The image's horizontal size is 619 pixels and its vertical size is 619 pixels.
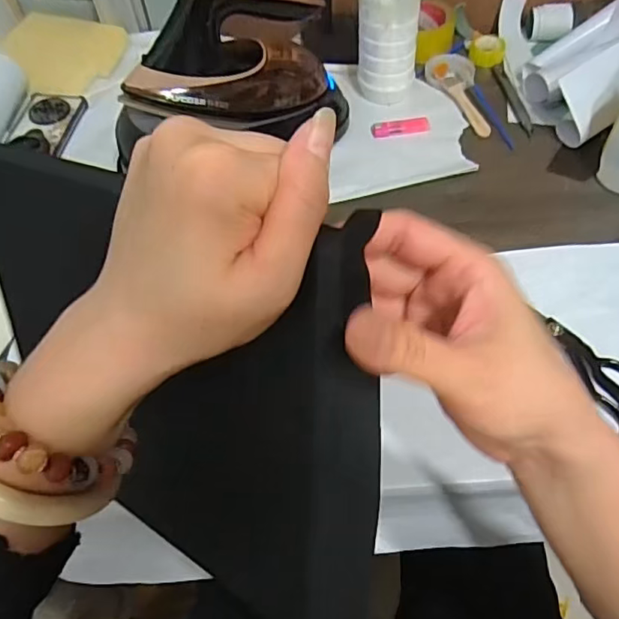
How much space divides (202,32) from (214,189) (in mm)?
495

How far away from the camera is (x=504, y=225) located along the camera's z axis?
65.8 cm

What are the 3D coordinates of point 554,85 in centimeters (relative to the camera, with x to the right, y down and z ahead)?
(31.4, -28.4, 69.0)

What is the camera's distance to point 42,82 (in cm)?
83.0

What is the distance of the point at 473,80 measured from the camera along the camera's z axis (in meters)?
0.78

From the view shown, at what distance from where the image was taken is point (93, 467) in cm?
22.6

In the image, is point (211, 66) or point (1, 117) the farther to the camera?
point (1, 117)

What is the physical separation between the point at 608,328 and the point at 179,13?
0.55 m

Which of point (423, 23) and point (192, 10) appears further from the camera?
point (423, 23)

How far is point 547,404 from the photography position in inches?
8.52

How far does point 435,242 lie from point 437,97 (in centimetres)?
61.7

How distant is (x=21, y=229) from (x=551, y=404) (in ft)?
1.23

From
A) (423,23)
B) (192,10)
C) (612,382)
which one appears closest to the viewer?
(612,382)

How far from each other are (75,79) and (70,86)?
2.5cm

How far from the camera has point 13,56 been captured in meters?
0.84

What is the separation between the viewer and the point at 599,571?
0.845 ft

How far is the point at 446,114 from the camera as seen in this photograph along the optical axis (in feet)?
2.49

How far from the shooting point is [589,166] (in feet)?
2.26

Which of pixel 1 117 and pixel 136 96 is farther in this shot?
pixel 1 117

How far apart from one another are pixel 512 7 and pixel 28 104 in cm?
72.7

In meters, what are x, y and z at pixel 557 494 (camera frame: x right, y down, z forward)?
(0.120, 0.089, 0.247)

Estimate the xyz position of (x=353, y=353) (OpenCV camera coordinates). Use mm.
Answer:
(16, 15, 188)

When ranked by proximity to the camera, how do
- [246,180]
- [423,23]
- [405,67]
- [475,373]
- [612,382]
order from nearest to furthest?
[246,180] → [475,373] → [612,382] → [405,67] → [423,23]
